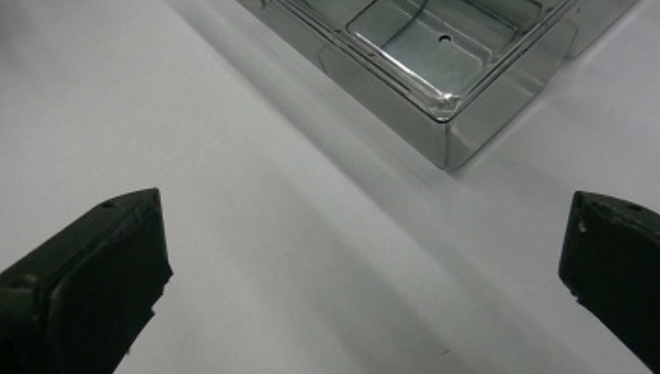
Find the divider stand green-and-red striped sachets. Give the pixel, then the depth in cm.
I don't see any divider stand green-and-red striped sachets in this image.
Is the spot at pixel 296,8 nearer the camera than the spot at pixel 266,83 is? Answer yes or no.
yes
Less than 10 cm from the camera: is that where the spot at pixel 640,328 is? Answer yes or no.
yes
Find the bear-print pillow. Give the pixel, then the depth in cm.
There isn't a bear-print pillow in this view.
How far is the spot at pixel 253,206 located from the box located at 442,34? Answer in a sentence.
distance from the spot at pixel 253,206 to the box located at 442,34 is roughly 10.5 cm
